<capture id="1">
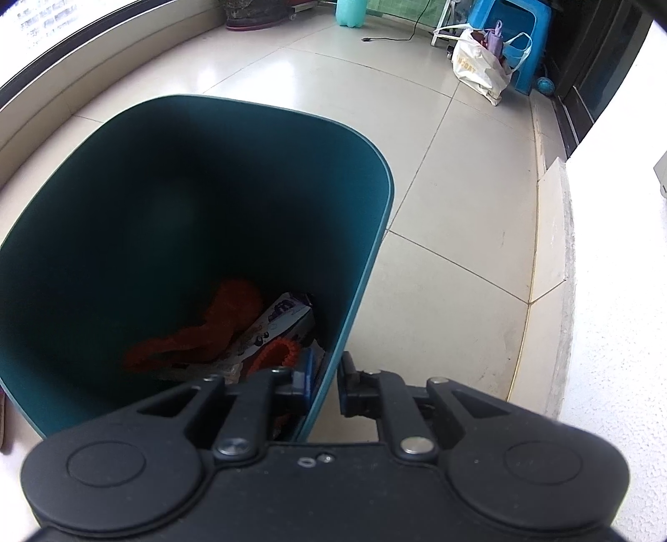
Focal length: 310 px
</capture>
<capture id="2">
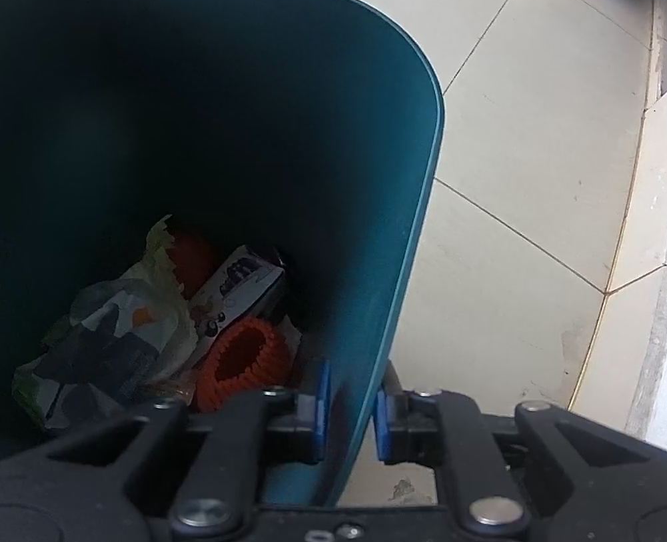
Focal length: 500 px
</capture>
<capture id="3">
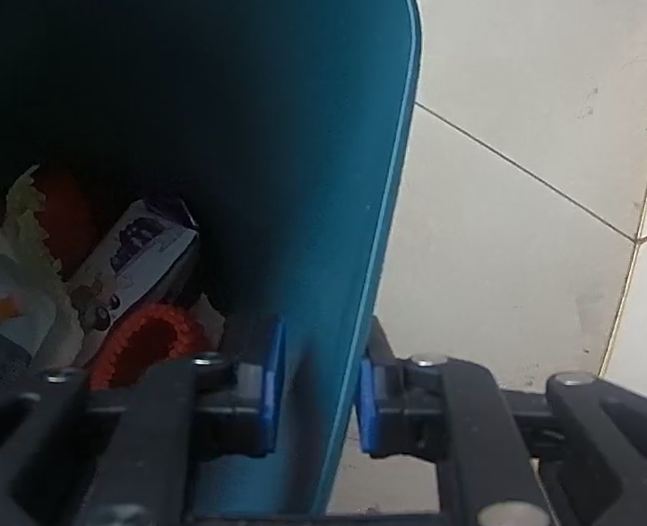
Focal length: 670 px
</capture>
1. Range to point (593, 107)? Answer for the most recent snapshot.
0.507 m
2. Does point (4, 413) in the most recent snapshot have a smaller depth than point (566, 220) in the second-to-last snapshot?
Yes
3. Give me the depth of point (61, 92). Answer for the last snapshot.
0.243 m
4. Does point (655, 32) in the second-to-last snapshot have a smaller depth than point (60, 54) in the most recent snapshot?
No
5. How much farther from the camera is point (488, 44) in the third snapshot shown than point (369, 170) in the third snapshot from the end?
0.361 m
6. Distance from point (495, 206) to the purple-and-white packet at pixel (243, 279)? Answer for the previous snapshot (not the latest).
0.277 m
